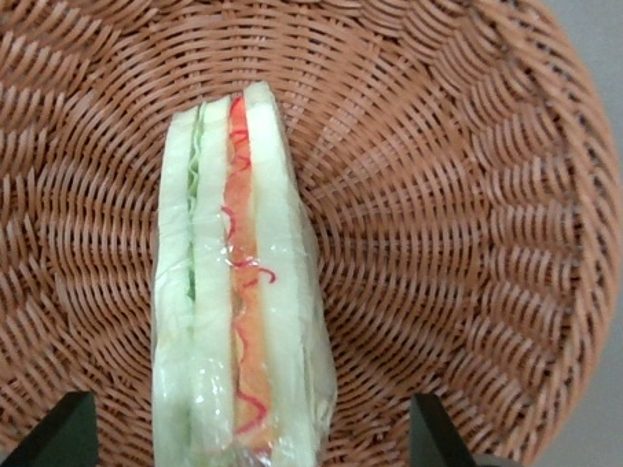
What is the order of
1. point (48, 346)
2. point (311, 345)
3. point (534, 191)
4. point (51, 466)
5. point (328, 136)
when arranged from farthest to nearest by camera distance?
point (48, 346), point (328, 136), point (534, 191), point (311, 345), point (51, 466)

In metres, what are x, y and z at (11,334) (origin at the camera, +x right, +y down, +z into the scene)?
(-0.144, 0.049, 0.252)

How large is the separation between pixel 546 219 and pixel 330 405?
0.371 feet

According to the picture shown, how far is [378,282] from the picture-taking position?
253 mm

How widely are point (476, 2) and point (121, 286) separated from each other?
7.90 inches

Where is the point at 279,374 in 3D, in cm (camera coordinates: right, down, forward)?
(-1.0, 4.2, 16.1)

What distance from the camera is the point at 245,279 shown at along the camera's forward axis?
17.4 cm

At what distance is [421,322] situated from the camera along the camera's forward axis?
10.09 inches

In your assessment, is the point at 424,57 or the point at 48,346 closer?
the point at 424,57

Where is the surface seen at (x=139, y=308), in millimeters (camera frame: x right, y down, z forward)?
(-87, 38, 267)

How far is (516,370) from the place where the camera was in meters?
0.230

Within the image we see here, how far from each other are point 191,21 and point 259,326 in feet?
0.473

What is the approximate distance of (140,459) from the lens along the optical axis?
26.5 cm

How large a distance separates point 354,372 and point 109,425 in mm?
127

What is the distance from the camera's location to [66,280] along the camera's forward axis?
0.874ft

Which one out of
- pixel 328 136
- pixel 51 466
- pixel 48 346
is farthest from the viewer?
pixel 48 346

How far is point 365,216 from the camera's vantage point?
24.7 centimetres

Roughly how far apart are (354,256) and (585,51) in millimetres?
138

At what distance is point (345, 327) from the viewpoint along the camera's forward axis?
0.851 feet

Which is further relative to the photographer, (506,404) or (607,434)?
(607,434)

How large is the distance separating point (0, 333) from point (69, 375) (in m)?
0.040

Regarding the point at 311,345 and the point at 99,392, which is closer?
the point at 311,345

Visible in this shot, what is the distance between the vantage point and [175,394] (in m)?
0.159
